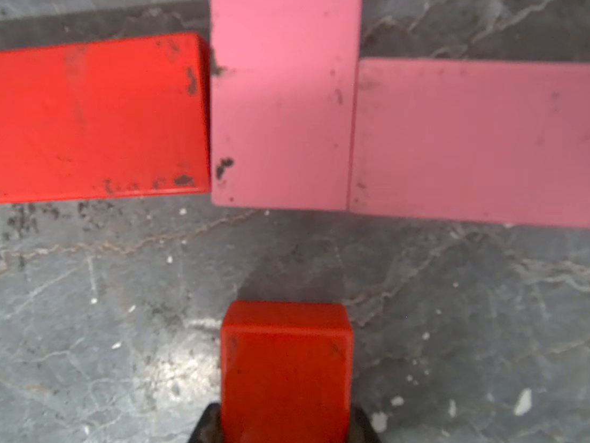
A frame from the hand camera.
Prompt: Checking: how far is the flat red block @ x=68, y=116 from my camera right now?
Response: 7.5 cm

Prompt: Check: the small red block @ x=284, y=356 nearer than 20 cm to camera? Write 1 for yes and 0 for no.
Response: 1

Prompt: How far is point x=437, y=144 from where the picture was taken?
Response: 7.2 cm

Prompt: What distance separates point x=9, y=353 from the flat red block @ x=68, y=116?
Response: 7.3 cm

